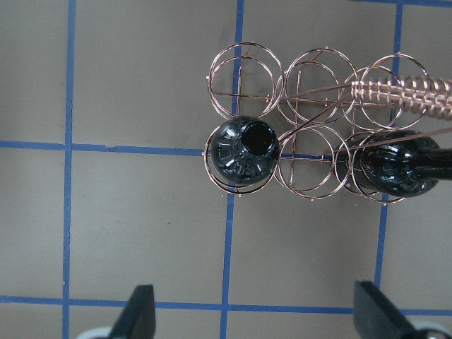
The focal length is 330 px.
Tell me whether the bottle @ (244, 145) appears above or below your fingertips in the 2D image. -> above
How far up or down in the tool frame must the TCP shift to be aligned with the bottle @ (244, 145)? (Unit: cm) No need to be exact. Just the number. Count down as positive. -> -7
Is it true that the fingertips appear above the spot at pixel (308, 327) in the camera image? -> yes
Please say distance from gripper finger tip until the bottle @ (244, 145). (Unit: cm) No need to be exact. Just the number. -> 11
